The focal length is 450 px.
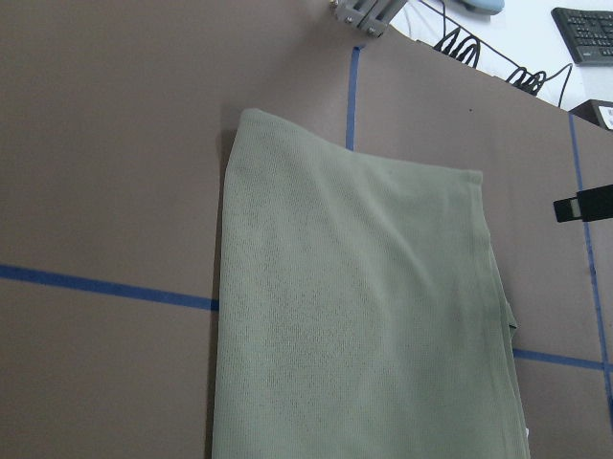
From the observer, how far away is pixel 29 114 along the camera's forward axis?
30.3cm

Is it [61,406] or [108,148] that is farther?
[108,148]

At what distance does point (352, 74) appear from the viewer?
1.417 feet

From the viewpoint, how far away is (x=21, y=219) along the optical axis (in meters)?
0.294

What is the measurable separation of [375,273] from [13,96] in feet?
1.032

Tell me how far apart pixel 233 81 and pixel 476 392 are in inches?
14.89

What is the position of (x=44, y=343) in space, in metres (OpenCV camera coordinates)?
(-0.171, 0.073, 0.290)

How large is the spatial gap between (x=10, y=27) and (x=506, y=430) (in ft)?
1.847

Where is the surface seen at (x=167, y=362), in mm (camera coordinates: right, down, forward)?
(-101, 95, 322)

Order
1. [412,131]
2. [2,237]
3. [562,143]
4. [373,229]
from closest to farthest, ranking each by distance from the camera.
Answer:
[2,237], [373,229], [412,131], [562,143]

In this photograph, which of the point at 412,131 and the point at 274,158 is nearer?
the point at 274,158

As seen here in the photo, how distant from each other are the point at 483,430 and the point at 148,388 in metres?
0.330

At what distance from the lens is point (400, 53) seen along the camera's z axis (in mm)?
470

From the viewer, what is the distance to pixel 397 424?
0.404 metres

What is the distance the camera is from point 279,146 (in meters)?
0.383

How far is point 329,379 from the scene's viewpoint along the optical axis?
1.237 ft

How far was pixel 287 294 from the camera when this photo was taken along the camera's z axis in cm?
37.0

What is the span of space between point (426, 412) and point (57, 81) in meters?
0.415

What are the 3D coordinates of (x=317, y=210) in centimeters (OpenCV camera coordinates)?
(0.9, -1.9, 39.2)

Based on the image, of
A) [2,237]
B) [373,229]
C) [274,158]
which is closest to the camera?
[2,237]

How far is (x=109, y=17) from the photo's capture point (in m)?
0.336

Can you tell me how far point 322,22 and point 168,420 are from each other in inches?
14.60

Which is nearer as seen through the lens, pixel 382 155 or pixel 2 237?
pixel 2 237
